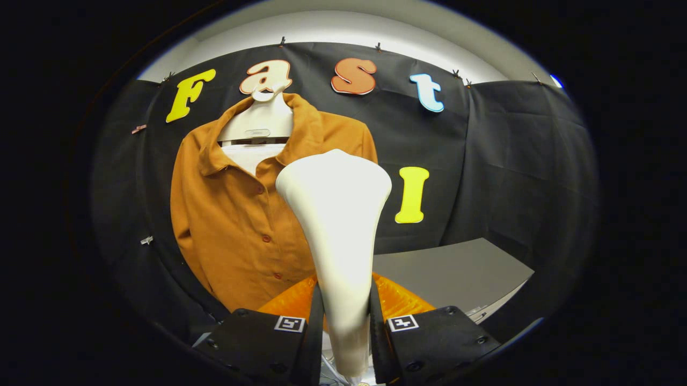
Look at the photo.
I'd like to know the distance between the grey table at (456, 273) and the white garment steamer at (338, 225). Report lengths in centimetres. 44.6 cm
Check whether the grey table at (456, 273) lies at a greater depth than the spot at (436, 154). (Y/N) N
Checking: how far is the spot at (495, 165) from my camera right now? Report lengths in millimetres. 701 mm
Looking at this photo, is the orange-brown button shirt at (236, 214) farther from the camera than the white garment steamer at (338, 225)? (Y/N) Y
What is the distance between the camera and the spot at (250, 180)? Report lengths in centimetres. 25.4 cm
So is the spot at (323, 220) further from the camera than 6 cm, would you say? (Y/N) Y
